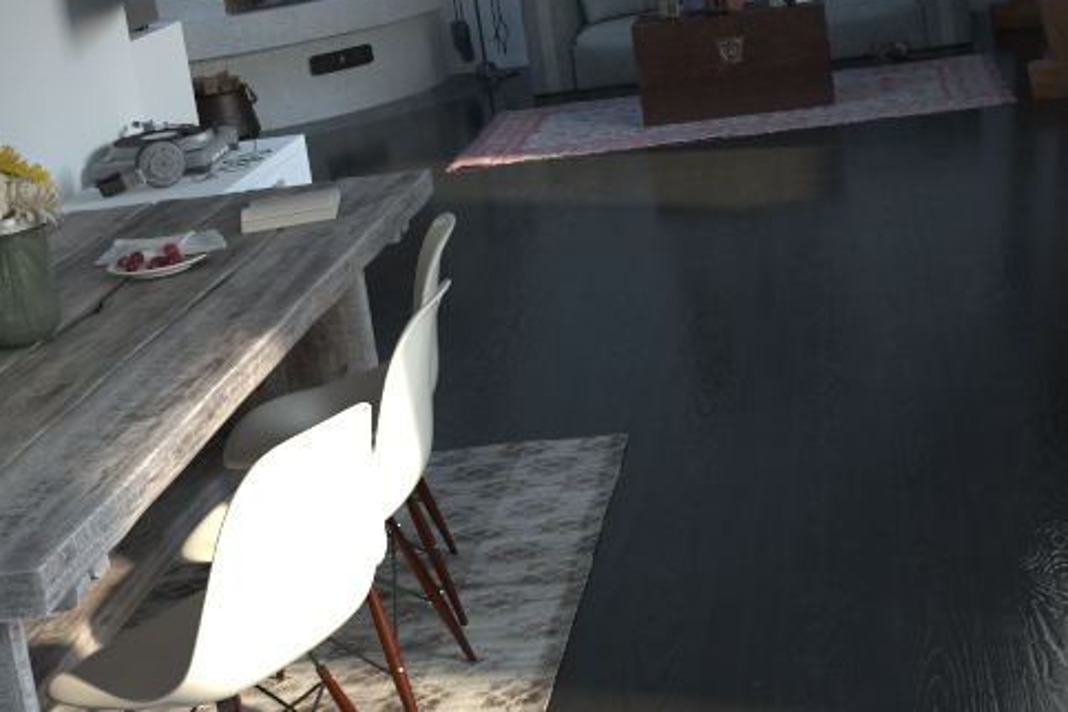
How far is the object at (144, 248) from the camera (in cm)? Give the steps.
Edges: (102, 256), (205, 248)
True span ≈ 22.2 cm
Span in pixels = √((205 − 102)² + (256 − 248)²) = 103 px
Focal length ≈ 1960 px
Depth = focal length × true span / span in pixels = 1960 × 22.2 / 103 = 422.4 cm
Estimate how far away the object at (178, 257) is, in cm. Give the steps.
Edges: (147, 268), (226, 248)
True span ≈ 16.7 cm
Span in pixels = √((226 − 147)² + (268 − 248)²) = 81 px
Depth = focal length × true span / span in pixels = 1960 × 16.7 / 81 = 404.1 cm
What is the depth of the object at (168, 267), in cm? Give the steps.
Edges: (108, 268), (210, 254)
True span ≈ 21.2 cm
Span in pixels = √((210 − 108)² + (268 − 254)²) = 103 px
Depth = focal length × true span / span in pixels = 1960 × 21.2 / 103 = 403.4 cm
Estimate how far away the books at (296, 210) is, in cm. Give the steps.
Edges: (241, 217), (340, 200)
True span ≈ 22.5 cm
Span in pixels = √((340 − 241)² + (217 − 200)²) = 100 px
Depth = focal length × true span / span in pixels = 1960 × 22.5 / 100 = 441.0 cm
